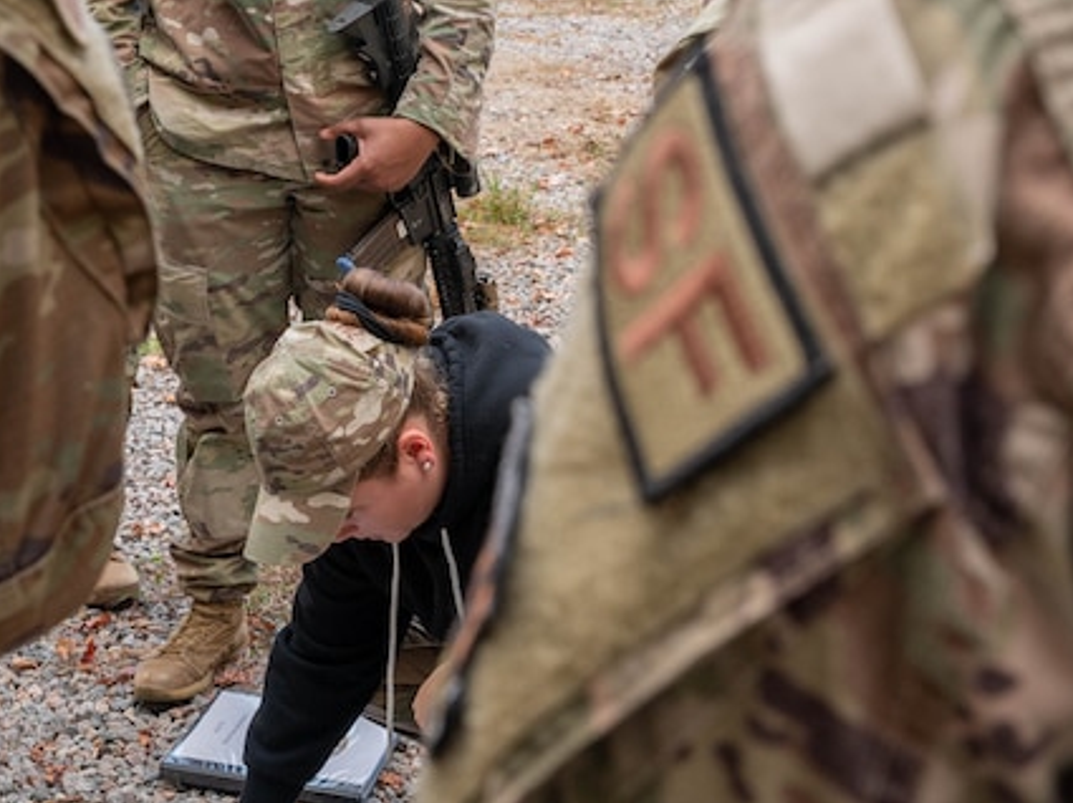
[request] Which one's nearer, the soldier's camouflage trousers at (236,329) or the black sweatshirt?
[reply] the black sweatshirt
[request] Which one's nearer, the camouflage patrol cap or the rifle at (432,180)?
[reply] the camouflage patrol cap
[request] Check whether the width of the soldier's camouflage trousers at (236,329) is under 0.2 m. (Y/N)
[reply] N
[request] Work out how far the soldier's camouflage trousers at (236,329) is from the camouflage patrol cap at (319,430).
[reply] 0.96 m
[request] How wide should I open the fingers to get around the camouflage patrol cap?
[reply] 0.15 m
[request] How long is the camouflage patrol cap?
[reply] 0.26 m
